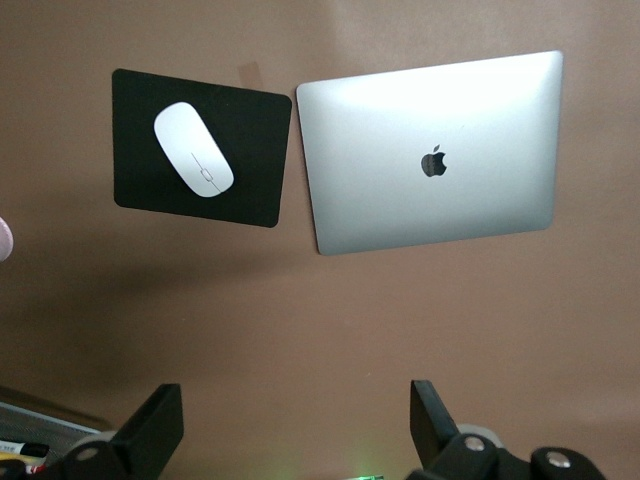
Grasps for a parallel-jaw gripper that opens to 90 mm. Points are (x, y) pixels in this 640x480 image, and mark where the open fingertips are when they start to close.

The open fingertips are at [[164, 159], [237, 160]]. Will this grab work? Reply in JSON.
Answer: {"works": true}

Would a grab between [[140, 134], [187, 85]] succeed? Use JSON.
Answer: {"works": false, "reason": "slips"}

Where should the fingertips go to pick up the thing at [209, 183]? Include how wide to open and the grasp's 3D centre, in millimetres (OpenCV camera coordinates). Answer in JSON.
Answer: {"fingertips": [[170, 166], [224, 135]], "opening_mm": 77, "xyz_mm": [-150, -111, 459]}

